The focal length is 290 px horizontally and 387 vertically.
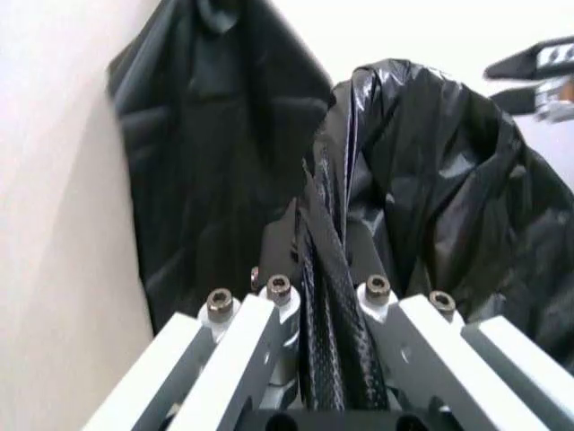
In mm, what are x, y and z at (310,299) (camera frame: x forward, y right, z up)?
(101, 9, -21)

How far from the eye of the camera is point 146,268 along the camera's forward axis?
0.295 meters

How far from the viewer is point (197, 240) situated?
372 millimetres

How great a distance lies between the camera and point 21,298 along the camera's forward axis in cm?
29.1

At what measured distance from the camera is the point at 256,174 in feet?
1.369

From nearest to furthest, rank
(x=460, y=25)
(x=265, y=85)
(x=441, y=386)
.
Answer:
(x=441, y=386)
(x=265, y=85)
(x=460, y=25)

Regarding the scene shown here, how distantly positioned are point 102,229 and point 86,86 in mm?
114

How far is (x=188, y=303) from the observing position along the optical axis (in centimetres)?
36.0

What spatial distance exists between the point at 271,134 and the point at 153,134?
0.159 meters

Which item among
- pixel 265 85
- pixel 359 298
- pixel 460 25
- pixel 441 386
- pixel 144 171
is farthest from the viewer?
pixel 460 25

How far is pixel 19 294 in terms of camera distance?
0.290m

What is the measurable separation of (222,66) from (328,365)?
0.329 m

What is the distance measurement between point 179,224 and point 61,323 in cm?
14.8

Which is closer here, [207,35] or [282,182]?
[207,35]

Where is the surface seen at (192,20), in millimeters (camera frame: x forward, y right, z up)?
(321, -103, 164)

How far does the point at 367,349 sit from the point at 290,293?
0.027m

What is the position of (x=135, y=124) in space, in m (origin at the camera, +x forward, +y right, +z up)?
(0.266, -0.138, 0.064)

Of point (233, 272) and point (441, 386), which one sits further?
point (233, 272)

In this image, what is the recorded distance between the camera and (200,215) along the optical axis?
14.57 inches

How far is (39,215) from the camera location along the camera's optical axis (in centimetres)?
28.8

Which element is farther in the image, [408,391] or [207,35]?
[207,35]

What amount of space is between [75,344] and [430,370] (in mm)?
383

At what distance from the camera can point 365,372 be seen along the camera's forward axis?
88 mm
